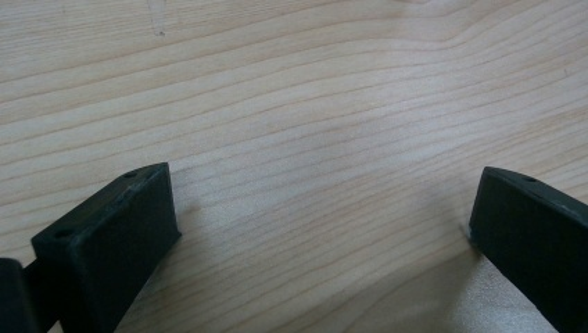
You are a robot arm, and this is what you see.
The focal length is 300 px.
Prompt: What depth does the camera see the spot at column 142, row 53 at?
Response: 13 centimetres

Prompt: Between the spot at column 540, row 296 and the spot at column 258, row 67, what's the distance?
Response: 12 centimetres

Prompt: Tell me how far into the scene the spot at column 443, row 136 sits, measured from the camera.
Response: 12 centimetres

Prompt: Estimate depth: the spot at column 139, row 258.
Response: 7 centimetres

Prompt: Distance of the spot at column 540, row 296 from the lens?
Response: 7 centimetres

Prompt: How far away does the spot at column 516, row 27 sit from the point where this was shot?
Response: 14 centimetres

